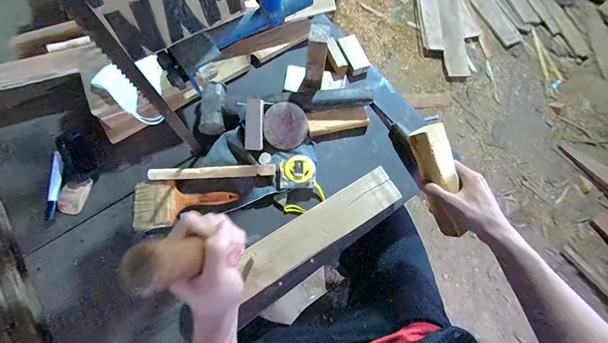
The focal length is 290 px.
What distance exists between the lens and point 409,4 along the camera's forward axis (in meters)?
1.810

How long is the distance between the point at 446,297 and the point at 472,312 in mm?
100

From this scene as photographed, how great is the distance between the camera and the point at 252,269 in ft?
1.572

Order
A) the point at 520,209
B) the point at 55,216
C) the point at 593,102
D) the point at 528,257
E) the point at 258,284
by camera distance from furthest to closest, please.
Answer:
the point at 593,102
the point at 520,209
the point at 55,216
the point at 258,284
the point at 528,257

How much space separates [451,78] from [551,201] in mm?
800

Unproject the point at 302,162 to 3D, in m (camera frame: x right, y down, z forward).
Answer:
(-0.002, -0.017, 0.562)

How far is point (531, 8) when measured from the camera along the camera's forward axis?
183.5cm

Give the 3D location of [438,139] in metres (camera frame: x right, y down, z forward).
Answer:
(0.209, -0.050, 0.449)

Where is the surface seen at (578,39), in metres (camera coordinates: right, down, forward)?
(1.680, -0.807, 1.773)

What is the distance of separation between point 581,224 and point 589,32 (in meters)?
1.281

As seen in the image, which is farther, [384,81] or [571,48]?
[571,48]

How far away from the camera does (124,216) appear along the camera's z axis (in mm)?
562

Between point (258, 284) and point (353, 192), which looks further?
point (353, 192)

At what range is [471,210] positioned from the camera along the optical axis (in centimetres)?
41.8

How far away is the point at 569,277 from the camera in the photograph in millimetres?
1268

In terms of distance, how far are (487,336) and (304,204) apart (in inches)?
42.80

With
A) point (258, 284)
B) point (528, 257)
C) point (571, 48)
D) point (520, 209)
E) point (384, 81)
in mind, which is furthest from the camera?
point (571, 48)

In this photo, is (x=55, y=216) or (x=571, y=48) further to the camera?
(x=571, y=48)

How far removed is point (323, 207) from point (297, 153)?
135 mm

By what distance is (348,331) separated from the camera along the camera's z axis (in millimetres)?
514

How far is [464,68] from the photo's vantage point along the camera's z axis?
1637 millimetres

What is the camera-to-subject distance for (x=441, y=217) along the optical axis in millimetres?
466

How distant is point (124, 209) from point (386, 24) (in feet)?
5.929
